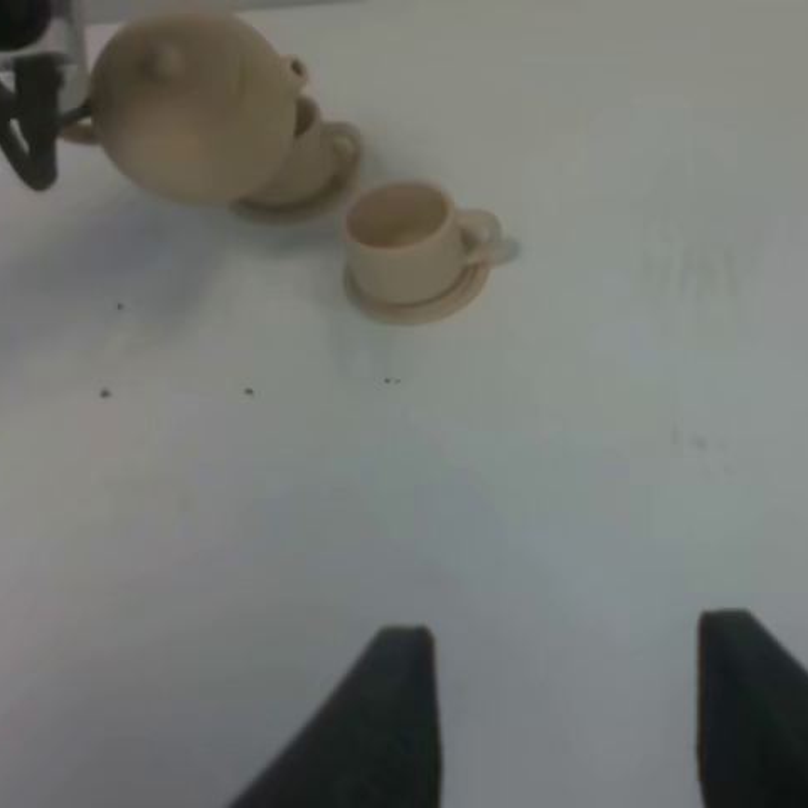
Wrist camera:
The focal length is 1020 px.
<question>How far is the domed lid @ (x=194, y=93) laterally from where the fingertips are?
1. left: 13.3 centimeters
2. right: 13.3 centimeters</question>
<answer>1. left: 13.3 centimeters</answer>
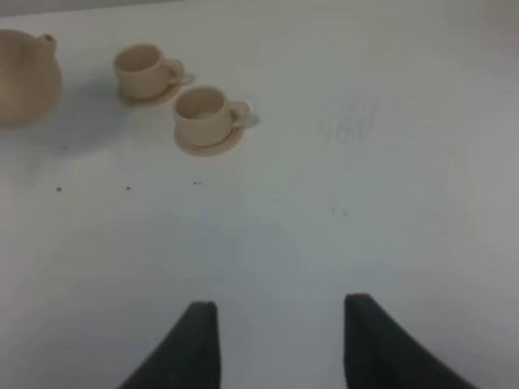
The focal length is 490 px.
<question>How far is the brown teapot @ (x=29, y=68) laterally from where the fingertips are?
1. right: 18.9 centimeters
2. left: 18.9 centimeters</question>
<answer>2. left: 18.9 centimeters</answer>
